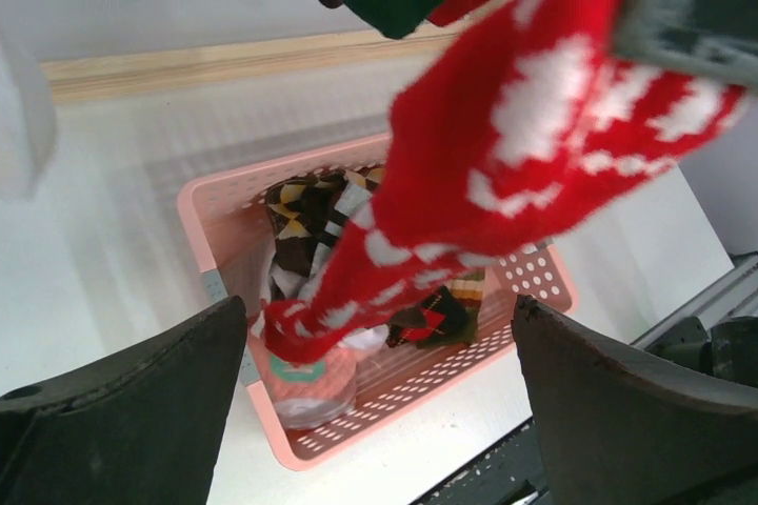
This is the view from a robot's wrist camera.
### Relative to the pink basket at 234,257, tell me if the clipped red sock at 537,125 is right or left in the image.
Right

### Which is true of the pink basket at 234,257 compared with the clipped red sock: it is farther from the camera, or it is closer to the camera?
Farther

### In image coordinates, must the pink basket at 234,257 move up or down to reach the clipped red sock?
Up

